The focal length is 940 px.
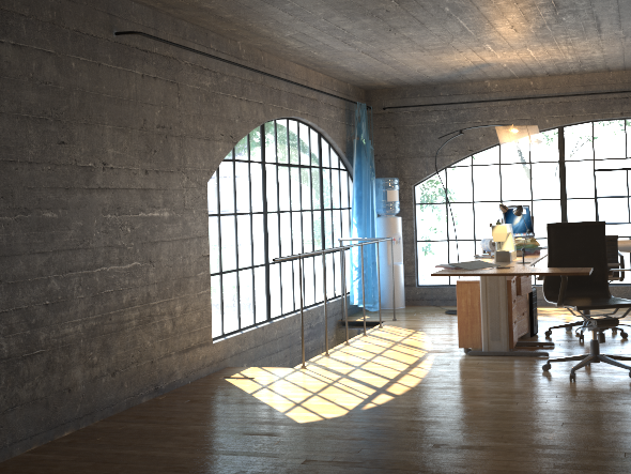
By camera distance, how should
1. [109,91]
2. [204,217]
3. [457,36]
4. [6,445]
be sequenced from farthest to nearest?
[457,36]
[204,217]
[109,91]
[6,445]

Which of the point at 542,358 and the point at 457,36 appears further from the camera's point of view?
the point at 457,36

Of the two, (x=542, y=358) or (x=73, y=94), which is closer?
(x=73, y=94)

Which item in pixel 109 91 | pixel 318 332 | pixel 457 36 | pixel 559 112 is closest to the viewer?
pixel 109 91

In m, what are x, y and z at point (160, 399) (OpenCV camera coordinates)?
(-0.97, 1.02, 6.03)

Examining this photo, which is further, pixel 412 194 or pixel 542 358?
pixel 412 194

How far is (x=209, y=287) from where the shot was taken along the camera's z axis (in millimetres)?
6886

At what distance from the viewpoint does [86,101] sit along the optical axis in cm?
539

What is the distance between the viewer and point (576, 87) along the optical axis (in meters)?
10.2

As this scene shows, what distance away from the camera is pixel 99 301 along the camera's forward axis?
217 inches

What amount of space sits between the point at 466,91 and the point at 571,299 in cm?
454

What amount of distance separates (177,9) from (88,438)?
9.20 feet

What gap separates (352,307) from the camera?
10253mm

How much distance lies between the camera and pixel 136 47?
19.5 feet

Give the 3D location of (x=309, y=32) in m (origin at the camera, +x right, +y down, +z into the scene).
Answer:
(-0.04, -1.57, 7.17)

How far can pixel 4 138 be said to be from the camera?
470cm

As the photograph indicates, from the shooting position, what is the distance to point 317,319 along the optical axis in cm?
914

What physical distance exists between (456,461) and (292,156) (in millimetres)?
26908

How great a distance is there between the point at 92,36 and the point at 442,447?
302 cm

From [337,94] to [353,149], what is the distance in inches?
30.1

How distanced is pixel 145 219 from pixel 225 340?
147 centimetres

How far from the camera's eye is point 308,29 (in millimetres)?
7039

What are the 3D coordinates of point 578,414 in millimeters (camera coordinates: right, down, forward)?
(1432, 965, 5185)
